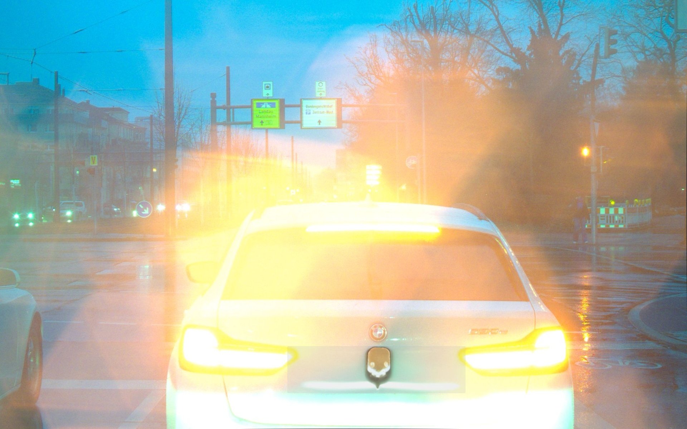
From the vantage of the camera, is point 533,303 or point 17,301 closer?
point 533,303

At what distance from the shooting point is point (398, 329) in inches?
191

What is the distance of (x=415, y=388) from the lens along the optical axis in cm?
482

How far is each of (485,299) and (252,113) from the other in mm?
64811

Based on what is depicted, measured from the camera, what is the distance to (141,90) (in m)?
49.0

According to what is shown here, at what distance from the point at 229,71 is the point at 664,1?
53.9 metres

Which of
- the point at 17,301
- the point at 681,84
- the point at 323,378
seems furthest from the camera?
the point at 681,84

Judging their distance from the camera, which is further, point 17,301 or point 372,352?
point 17,301

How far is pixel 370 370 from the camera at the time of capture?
4817 millimetres

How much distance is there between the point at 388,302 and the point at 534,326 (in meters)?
0.60

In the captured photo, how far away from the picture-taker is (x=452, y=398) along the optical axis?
4.87 metres

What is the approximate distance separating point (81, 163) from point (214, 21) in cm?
2203

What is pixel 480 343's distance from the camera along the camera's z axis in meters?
4.86

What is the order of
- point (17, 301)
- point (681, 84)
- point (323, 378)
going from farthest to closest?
point (681, 84), point (17, 301), point (323, 378)

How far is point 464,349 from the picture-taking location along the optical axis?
16.0 feet

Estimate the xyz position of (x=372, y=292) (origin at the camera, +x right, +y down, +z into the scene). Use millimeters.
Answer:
(124, 326, 4901)

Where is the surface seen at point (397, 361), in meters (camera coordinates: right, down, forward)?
(0.22, 0.60, 4.88)

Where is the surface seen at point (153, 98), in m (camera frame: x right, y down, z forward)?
(-6.84, -4.04, 44.66)

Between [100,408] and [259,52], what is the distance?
6474 centimetres

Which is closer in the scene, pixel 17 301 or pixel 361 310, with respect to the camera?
pixel 361 310

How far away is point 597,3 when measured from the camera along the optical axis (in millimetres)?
16629

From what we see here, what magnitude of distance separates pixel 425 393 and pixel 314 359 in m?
0.46

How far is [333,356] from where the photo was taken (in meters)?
4.90
